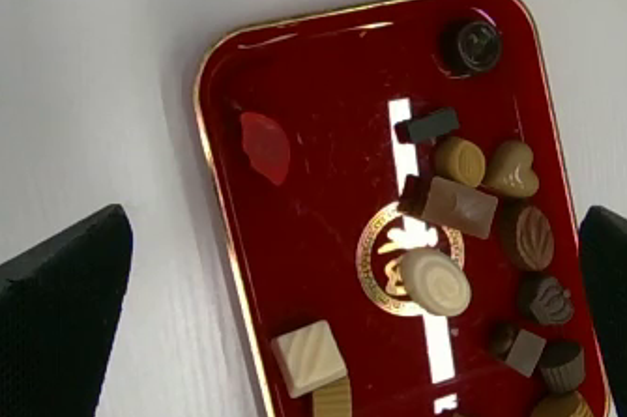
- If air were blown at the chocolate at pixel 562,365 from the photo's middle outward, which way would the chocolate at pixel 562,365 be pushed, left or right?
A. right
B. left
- A
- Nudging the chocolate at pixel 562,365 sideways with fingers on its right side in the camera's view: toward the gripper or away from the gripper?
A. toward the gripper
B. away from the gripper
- A
